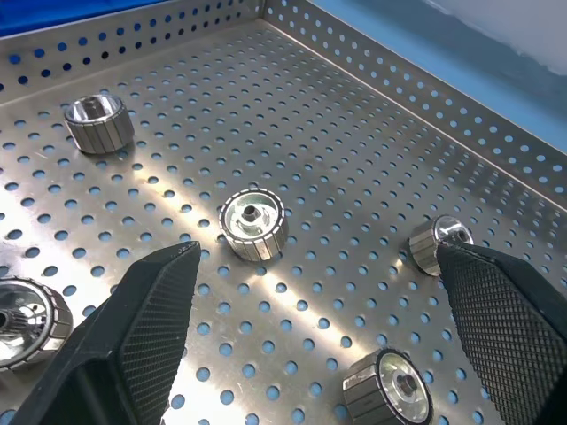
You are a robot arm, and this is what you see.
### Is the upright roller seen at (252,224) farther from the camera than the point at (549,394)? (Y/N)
Y

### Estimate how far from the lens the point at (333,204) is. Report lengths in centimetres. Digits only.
25.8

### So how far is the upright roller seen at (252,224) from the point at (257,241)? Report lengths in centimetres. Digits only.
1.0

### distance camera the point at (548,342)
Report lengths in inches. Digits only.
2.4

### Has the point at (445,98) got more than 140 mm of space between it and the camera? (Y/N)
Y

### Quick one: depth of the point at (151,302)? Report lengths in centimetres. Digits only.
6.9

